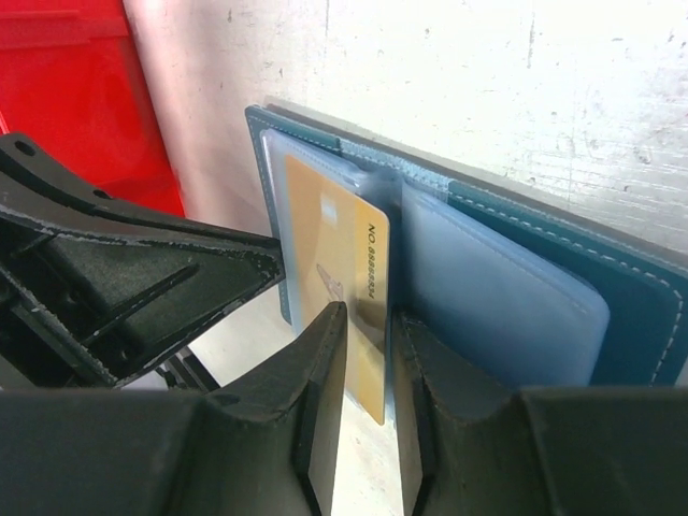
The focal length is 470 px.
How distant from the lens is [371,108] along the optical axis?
13.3cm

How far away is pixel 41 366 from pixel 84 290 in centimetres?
3.0

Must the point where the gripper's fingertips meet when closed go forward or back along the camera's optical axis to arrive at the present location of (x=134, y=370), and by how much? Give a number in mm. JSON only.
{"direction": "forward", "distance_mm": 40}

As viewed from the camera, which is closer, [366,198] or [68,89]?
[366,198]

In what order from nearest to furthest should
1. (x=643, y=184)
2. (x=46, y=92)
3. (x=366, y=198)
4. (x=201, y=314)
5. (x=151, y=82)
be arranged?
(x=643, y=184)
(x=366, y=198)
(x=201, y=314)
(x=46, y=92)
(x=151, y=82)

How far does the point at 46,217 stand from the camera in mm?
168

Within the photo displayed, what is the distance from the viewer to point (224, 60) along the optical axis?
198mm

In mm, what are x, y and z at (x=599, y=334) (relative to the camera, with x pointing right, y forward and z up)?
(50, 88, -15)

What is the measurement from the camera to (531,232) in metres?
0.10

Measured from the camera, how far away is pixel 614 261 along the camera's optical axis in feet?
0.28

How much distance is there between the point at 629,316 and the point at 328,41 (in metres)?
0.11

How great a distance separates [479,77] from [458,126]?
1.3 cm

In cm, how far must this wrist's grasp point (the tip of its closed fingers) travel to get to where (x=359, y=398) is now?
4.0

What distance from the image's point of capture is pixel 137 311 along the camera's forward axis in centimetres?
18.8

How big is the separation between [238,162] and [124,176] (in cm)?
11.0

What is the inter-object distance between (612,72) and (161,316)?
17.6 centimetres

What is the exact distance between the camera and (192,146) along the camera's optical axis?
0.27 m

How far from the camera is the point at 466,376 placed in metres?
0.09

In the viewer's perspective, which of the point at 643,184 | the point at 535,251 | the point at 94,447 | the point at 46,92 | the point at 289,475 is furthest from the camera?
the point at 46,92

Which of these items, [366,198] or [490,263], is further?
[366,198]

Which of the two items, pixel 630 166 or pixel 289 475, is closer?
pixel 289 475

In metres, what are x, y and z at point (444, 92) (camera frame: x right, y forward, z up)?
(0.024, 0.110, 0.039)

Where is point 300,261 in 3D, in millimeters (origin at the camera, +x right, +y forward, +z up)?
(-16, 178, -1)

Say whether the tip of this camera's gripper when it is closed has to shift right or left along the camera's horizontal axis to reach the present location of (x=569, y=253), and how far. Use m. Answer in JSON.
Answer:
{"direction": "right", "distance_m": 0.039}

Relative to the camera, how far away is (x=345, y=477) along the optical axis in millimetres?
249

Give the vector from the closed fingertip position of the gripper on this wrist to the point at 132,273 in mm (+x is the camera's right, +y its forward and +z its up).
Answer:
(-89, 37, 12)

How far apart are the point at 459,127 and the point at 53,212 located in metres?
0.14
